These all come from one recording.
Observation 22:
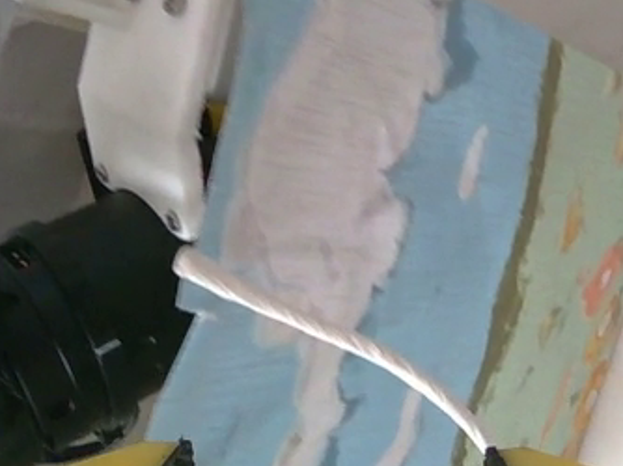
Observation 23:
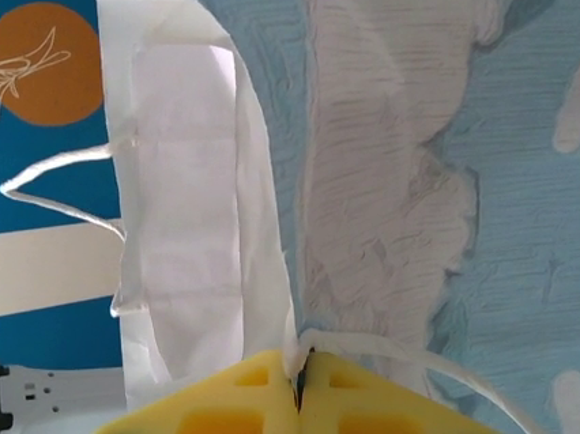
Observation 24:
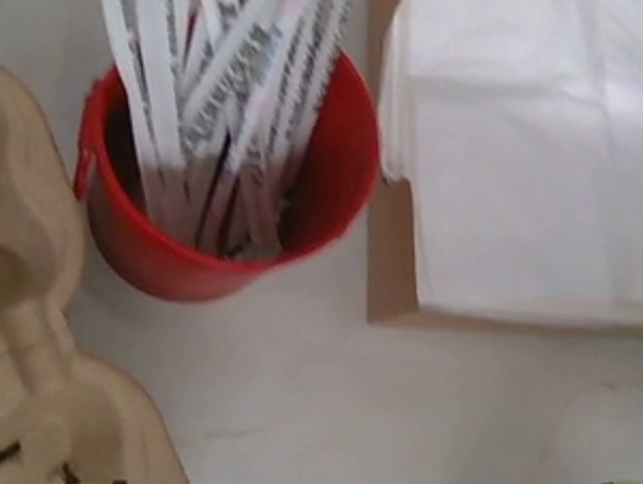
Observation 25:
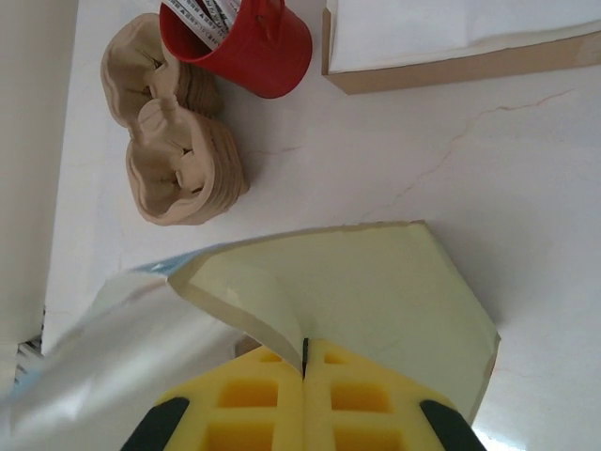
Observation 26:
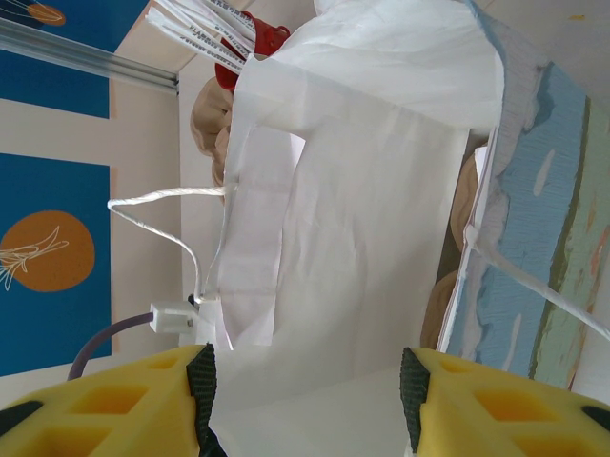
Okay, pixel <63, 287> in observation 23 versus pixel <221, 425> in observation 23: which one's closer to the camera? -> Pixel <221, 425> in observation 23
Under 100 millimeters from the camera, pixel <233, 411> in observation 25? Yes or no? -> Yes
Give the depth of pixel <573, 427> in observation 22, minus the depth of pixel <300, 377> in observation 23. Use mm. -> 261 millimeters
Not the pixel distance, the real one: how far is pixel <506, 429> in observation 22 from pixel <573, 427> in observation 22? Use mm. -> 82 millimeters
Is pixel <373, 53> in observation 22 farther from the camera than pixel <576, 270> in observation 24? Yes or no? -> No
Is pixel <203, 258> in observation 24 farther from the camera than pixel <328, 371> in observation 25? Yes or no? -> Yes
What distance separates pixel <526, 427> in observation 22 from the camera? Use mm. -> 295 millimeters
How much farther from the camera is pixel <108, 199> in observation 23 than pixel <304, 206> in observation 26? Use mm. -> 557 millimeters
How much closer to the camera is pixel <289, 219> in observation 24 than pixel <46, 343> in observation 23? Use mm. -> 434 millimeters
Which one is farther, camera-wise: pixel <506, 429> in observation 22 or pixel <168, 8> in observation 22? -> Pixel <506, 429> in observation 22
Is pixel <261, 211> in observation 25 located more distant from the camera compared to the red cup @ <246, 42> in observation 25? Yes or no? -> Yes
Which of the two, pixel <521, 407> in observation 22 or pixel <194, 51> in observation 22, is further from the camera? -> Pixel <521, 407> in observation 22
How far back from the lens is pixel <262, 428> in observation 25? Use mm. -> 58 millimeters
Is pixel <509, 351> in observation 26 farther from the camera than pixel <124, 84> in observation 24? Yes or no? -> No
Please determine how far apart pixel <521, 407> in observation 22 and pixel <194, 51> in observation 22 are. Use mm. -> 189 millimeters
